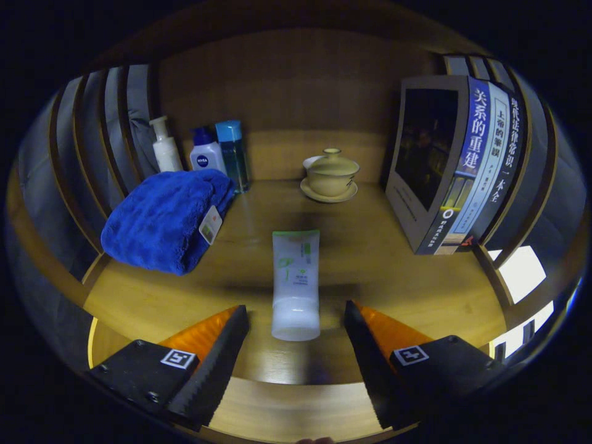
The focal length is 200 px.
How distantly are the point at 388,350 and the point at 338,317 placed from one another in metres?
0.093

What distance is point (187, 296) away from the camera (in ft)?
0.583

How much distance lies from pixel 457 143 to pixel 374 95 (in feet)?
0.663

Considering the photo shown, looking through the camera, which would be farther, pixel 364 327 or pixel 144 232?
pixel 144 232

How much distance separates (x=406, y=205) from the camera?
0.826 feet

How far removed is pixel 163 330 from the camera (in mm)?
141

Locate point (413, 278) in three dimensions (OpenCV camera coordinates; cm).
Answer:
(13.1, 7.1, 19.0)

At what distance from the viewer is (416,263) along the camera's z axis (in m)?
0.208

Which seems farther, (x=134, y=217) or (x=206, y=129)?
(x=206, y=129)

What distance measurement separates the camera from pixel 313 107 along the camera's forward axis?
0.924 ft

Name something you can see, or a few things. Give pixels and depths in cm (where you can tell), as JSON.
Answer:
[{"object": "folded blue towel", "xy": [164, 219], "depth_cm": 20.0}, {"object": "blue-capped bottle", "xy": [232, 154], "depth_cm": 29.5}, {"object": "white squeeze tube", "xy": [296, 283]}, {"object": "saucer", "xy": [329, 197], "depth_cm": 30.7}, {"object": "white bottle", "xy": [206, 154], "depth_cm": 29.5}, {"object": "pump bottle", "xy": [165, 147], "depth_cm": 28.9}]

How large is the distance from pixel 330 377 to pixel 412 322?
3.79 inches

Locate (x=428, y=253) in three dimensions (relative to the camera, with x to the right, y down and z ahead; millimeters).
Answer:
(168, 44, 214)

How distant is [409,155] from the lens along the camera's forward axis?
23.2 centimetres

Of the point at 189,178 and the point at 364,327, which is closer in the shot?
the point at 364,327

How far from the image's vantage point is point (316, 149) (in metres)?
0.336

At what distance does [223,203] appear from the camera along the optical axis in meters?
0.281

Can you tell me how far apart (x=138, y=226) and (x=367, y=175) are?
0.387m
